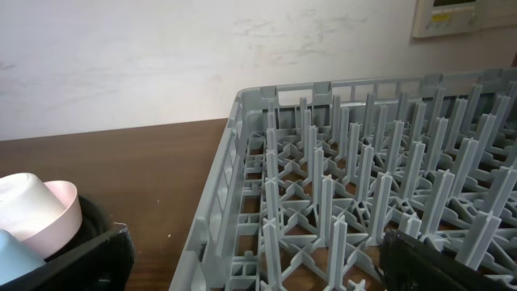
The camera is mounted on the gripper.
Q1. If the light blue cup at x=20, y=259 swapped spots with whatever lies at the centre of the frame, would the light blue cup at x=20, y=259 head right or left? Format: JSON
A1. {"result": "right"}

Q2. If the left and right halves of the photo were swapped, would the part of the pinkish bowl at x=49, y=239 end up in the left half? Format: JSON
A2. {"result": "no"}

